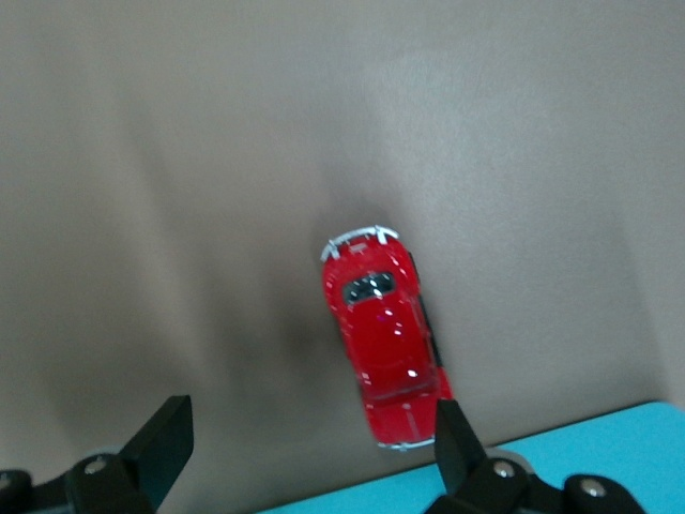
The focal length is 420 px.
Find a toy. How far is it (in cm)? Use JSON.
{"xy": [371, 289], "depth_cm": 17.9}
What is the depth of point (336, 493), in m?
0.220
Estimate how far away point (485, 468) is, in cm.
10.5
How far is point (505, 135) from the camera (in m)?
0.201
